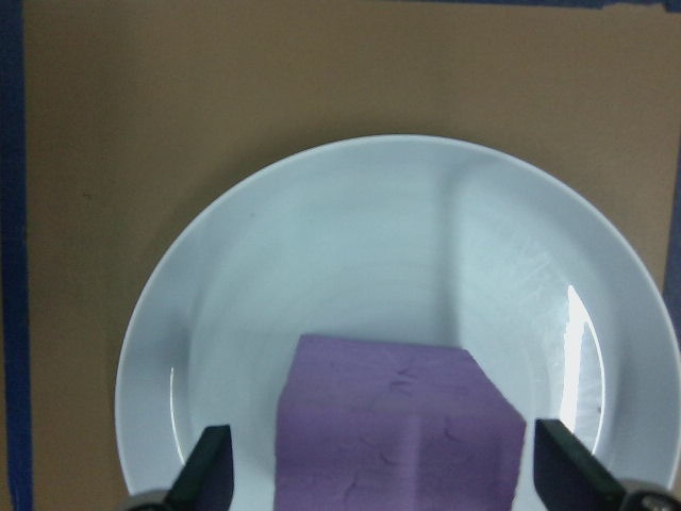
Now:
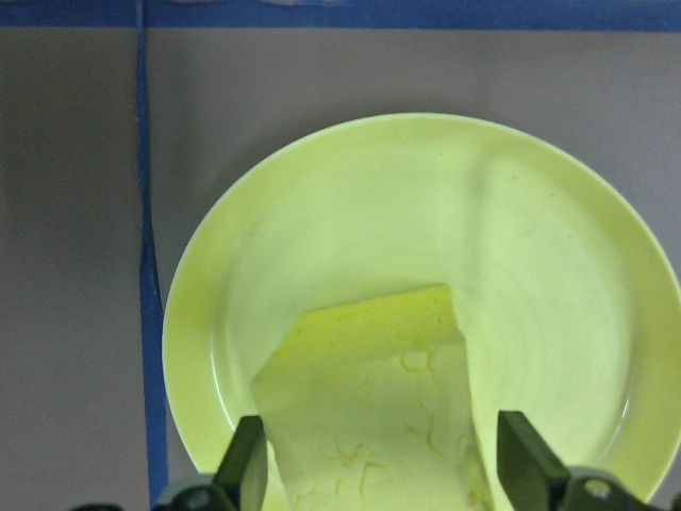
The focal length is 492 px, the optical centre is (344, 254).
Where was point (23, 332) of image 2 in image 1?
out of view
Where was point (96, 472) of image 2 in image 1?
out of view
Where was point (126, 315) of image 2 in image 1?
out of view
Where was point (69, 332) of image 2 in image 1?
out of view
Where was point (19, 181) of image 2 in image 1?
out of view
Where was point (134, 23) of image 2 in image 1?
out of view
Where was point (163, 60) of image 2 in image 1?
out of view
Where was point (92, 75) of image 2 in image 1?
out of view
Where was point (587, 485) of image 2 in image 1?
on the gripper
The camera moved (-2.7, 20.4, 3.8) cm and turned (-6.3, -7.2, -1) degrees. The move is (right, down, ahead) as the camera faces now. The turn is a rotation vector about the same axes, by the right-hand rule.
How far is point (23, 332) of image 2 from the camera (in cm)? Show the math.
Same point in image 1: out of view, so can't triangulate
Depth: about 22.6 cm
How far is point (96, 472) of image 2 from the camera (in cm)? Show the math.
Same point in image 1: out of view, so can't triangulate
Depth: about 23.6 cm
